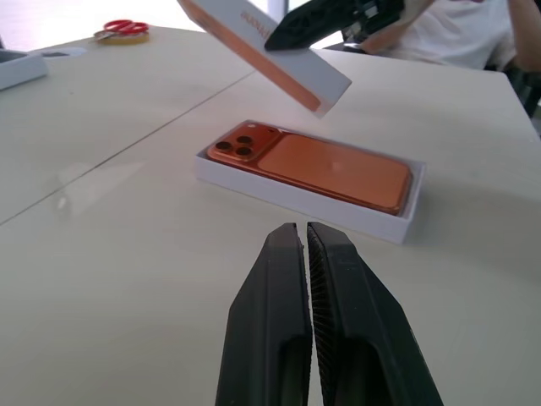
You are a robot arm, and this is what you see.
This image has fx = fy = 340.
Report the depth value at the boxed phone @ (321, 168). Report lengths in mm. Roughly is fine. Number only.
263
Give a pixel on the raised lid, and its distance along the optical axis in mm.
(278, 60), 275 mm
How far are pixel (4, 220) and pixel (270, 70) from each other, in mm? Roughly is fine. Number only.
245
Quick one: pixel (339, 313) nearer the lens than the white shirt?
Yep
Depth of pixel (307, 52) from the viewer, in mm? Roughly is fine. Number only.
274
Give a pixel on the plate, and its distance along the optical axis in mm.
Not in view
